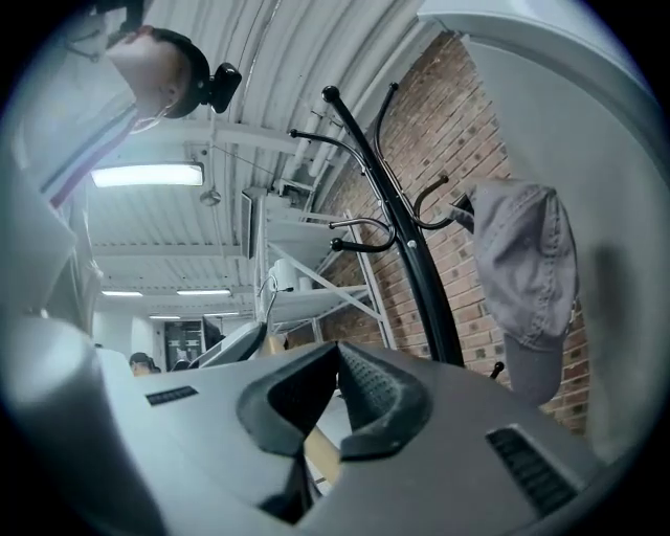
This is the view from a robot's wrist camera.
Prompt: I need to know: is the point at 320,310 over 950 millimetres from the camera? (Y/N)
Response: Y

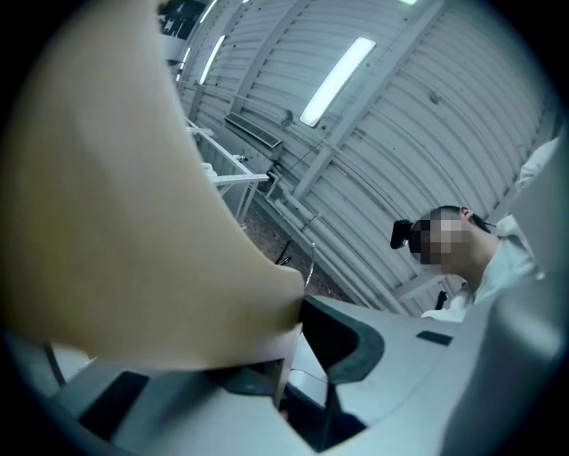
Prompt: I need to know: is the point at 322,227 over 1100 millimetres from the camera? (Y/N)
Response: Y

